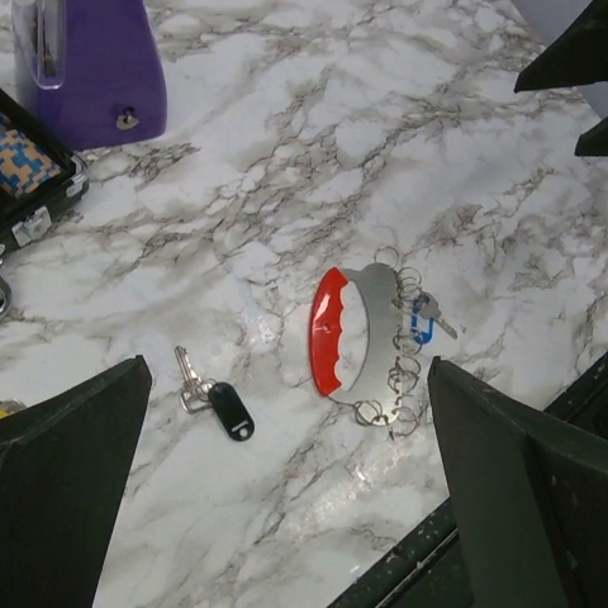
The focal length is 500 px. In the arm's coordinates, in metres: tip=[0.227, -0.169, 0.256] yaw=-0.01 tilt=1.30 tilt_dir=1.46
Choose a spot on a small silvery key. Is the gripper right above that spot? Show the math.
Small silvery key: at (199, 395)
Where the gripper would land: (193, 461)
Error right in the picture ≈ 0.000 m
Error up in the picture ≈ 0.047 m
Picture right, in the arm's axes = (cos(yaw), sin(yaw)) = (cos(-0.01), sin(-0.01)) = (1.000, -0.010)
Picture up, in the arm's axes = (-sin(yaw), cos(yaw)) = (0.010, 1.000)
Move = error right × picture right + error up × picture up = 0.000 × (1.000, -0.010) + 0.047 × (0.010, 1.000) = (0.000, 0.047) m
New position = tip + move = (0.227, -0.169) + (0.000, 0.047) = (0.227, -0.122) m
Distance to move = √(0.000² + 0.047²) = 0.047 m
Lined up (within 0.02 m)? 0.047 ≥ 0.02, so no
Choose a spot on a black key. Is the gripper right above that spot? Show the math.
Black key: at (231, 411)
Where the gripper would land: (193, 461)
Error right in the picture ≈ 0.025 m
Error up in the picture ≈ 0.036 m
Picture right, in the arm's axes = (cos(yaw), sin(yaw)) = (cos(-0.01), sin(-0.01)) = (1.000, -0.010)
Picture up, in the arm's axes = (-sin(yaw), cos(yaw)) = (0.010, 1.000)
Move = error right × picture right + error up × picture up = 0.025 × (1.000, -0.010) + 0.036 × (0.010, 1.000) = (0.025, 0.036) m
New position = tip + move = (0.227, -0.169) + (0.025, 0.036) = (0.252, -0.133) m
Distance to move = √(0.025² + 0.036²) = 0.044 m
Lined up (within 0.02 m)? 0.044 ≥ 0.02, so no
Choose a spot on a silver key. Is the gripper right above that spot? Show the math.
Silver key: at (430, 310)
Where the gripper would land: (193, 461)
Error right in the picture ≈ 0.208 m
Error up in the picture ≈ 0.143 m
Picture right, in the arm's axes = (cos(yaw), sin(yaw)) = (cos(-0.01), sin(-0.01)) = (1.000, -0.010)
Picture up, in the arm's axes = (-sin(yaw), cos(yaw)) = (0.010, 1.000)
Move = error right × picture right + error up × picture up = 0.208 × (1.000, -0.010) + 0.143 × (0.010, 1.000) = (0.209, 0.141) m
New position = tip + move = (0.227, -0.169) + (0.209, 0.141) = (0.436, -0.028) m
Distance to move = √(0.209² + 0.141²) = 0.252 m
Lined up (within 0.02 m)? 0.252 ≥ 0.02, so no
